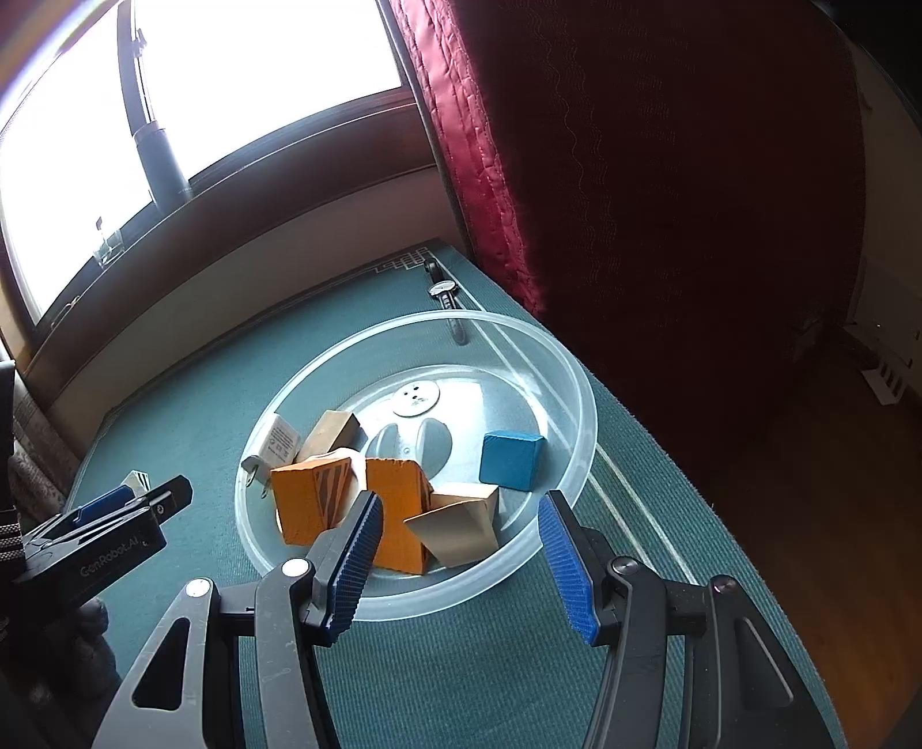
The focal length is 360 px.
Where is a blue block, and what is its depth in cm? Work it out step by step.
Location: (510, 461)
Edge pixels: (482, 453), (539, 464)
Size in the image = sqrt((539 - 482)^2 + (464 - 453)^2) = 58 px
True size: about 3.2 cm
Distance = focal length * true size / size in the image = 360 * 3.2 / 58 = 19.9 cm
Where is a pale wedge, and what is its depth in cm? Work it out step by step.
Location: (461, 521)
Edge pixels: (404, 524), (495, 525)
Size in the image = sqrt((495 - 404)^2 + (525 - 524)^2) = 91 px
True size: about 4.2 cm
Distance = focal length * true size / size in the image = 360 * 4.2 / 91 = 16.6 cm
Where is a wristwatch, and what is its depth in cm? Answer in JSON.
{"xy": [442, 287], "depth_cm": 37.5}
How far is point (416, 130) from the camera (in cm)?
40.7
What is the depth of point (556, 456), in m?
0.196
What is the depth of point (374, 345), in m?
0.285
